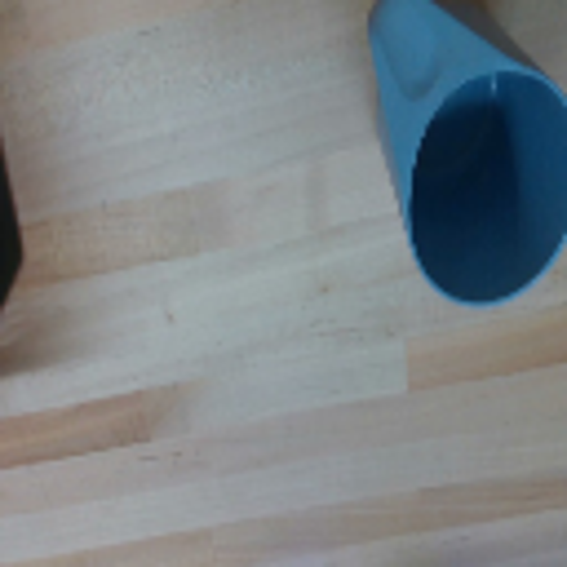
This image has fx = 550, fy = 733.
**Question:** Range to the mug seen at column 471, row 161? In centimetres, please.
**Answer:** 33.5 centimetres.

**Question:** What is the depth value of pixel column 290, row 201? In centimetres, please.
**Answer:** 34.7 centimetres.

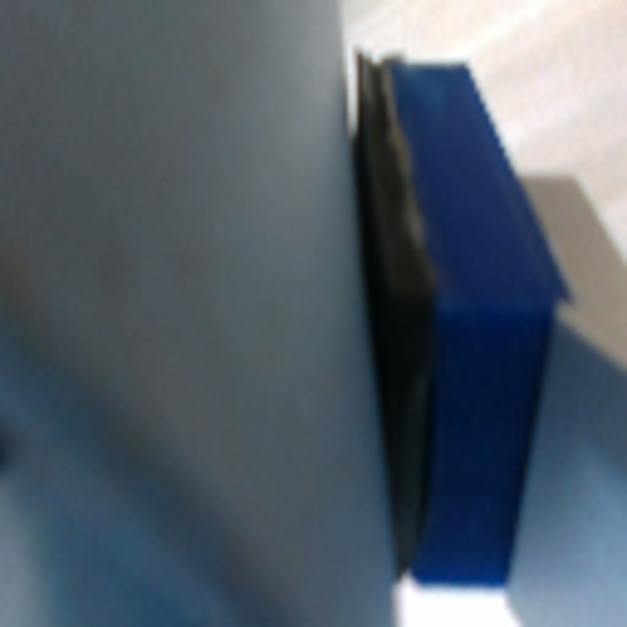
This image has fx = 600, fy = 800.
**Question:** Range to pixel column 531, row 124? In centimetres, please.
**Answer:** 13.7 centimetres.

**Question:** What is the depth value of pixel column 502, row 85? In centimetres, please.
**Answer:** 13.3 centimetres.

